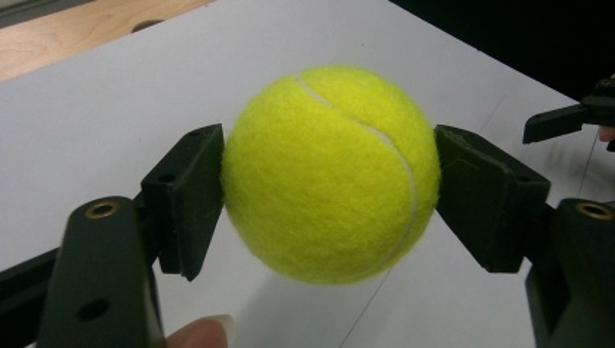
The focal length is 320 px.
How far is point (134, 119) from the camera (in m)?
0.23
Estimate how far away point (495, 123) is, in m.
0.30
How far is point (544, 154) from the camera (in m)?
0.29
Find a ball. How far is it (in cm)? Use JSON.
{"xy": [332, 174], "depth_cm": 8.2}
